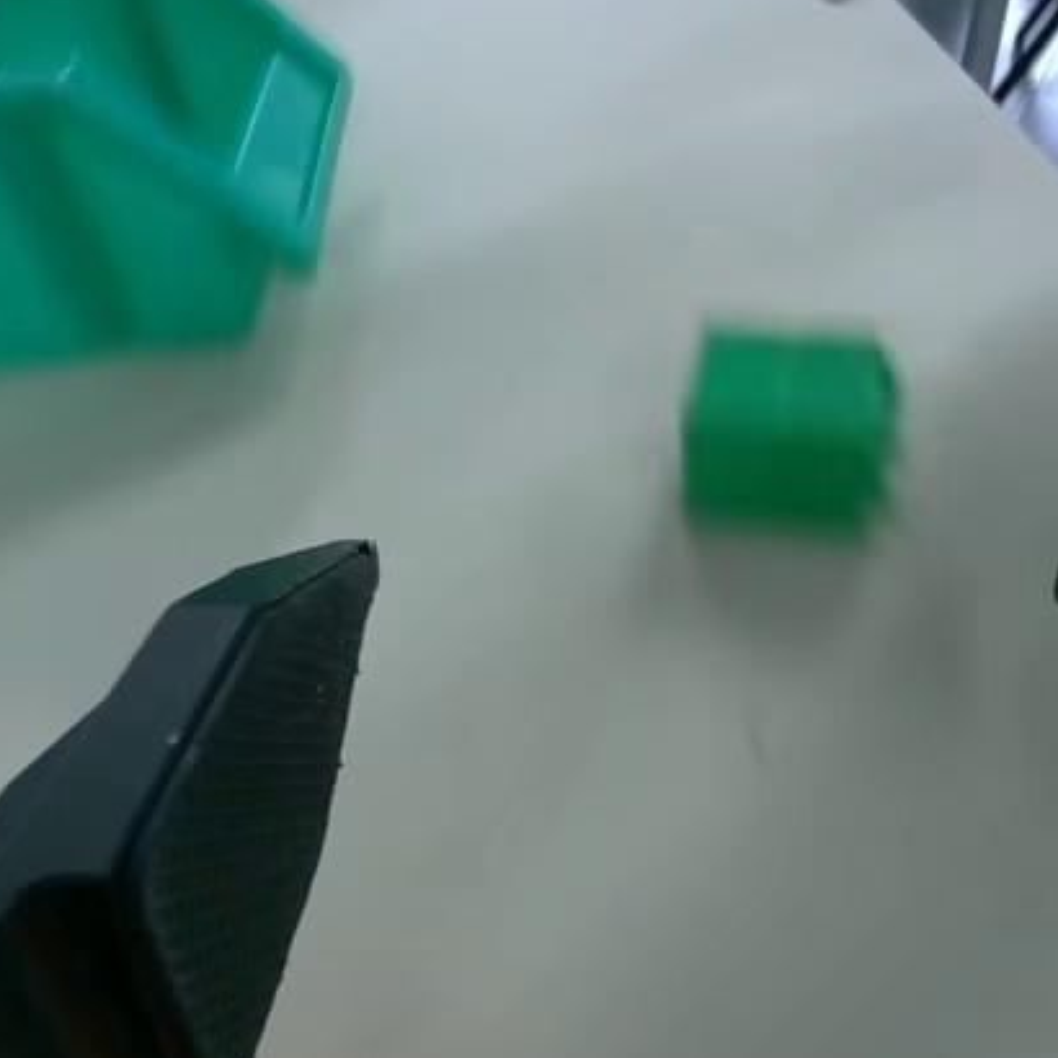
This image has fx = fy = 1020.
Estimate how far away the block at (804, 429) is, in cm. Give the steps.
Physical span: about 4.1 cm
Opposite edges: (682, 420), (895, 437)
Apparent span = sqrt((895 - 682)^2 + (437 - 420)^2) = 214 px
Depth = focal length * physical span / apparent span = 1020 * 4.1 / 214 = 19.5 cm
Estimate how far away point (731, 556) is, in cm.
21.2
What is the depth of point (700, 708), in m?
0.184
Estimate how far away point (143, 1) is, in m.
0.338
